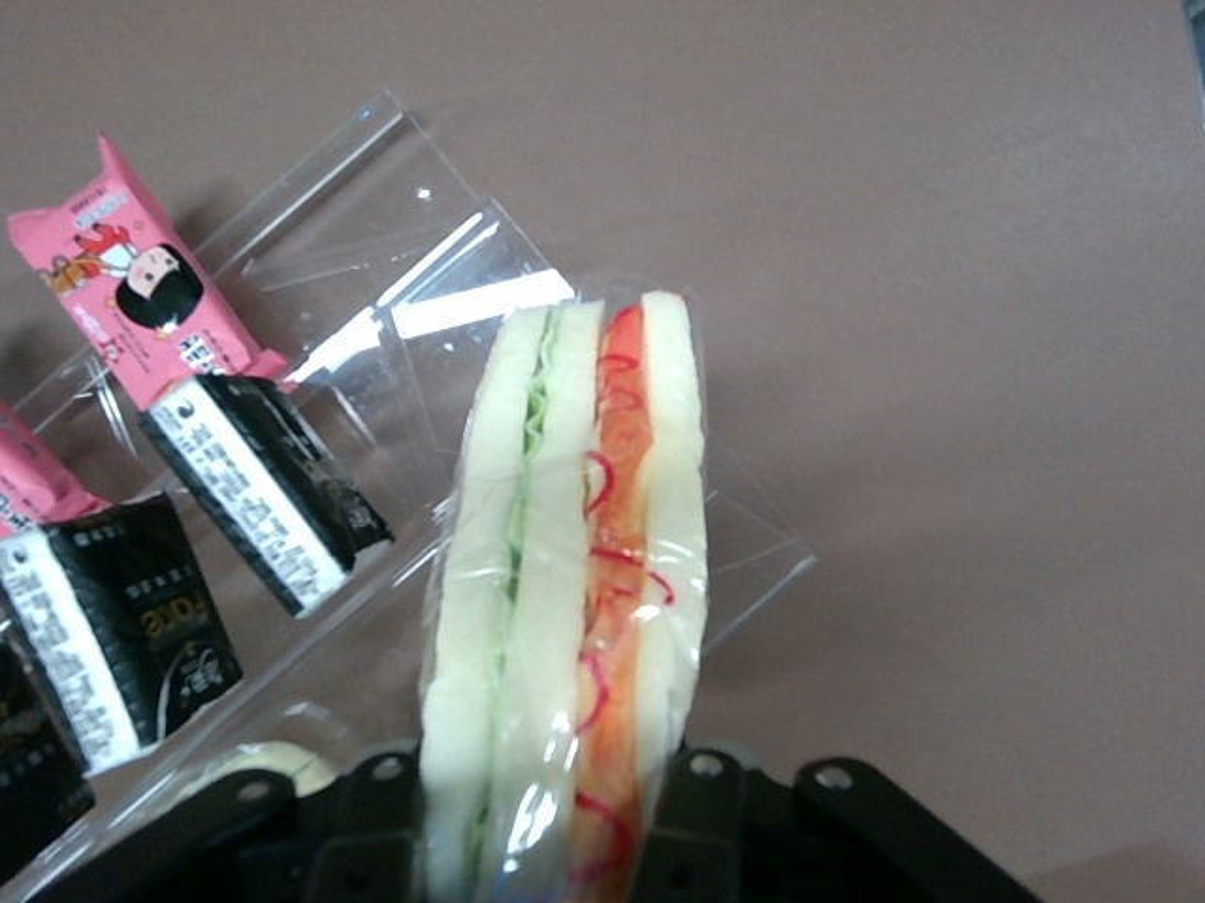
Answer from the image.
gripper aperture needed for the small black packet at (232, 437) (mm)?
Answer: approx. 41 millimeters
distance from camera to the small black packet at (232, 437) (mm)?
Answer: approx. 207 millimeters
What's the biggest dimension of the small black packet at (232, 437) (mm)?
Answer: approx. 72 millimeters
